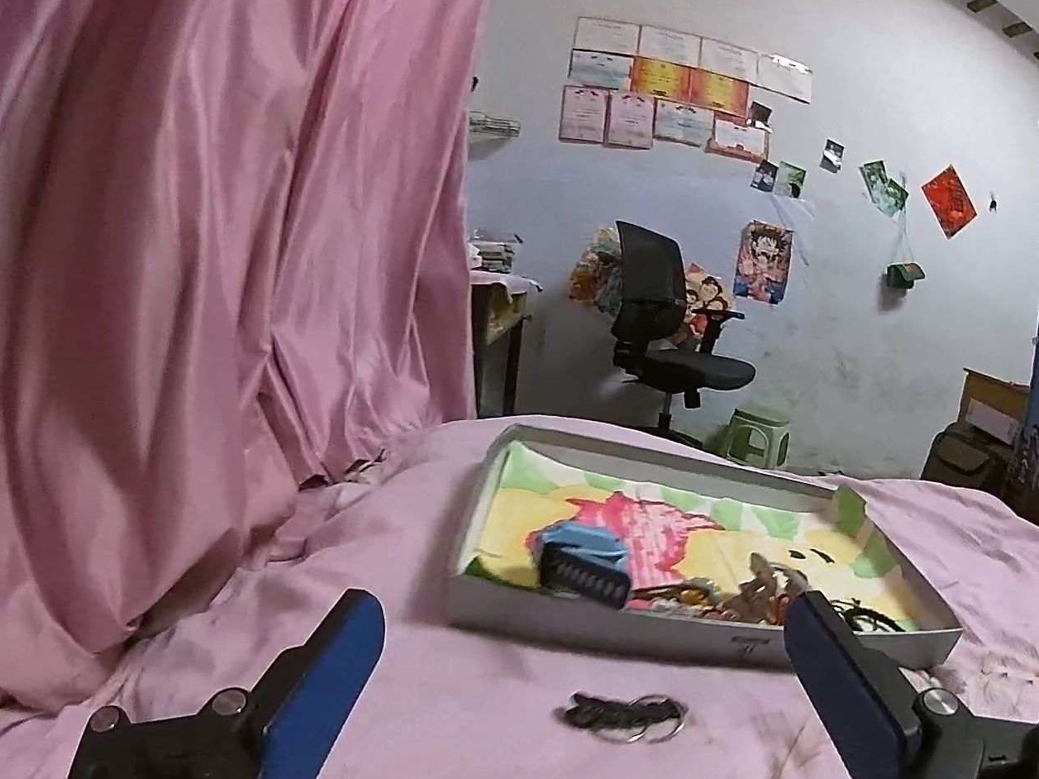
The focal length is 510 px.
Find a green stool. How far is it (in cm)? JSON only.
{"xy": [755, 439], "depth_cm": 212.3}
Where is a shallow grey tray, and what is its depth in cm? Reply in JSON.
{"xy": [475, 603], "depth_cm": 24.8}
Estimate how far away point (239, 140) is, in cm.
36.5
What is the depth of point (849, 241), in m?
2.068
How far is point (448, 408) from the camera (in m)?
1.020
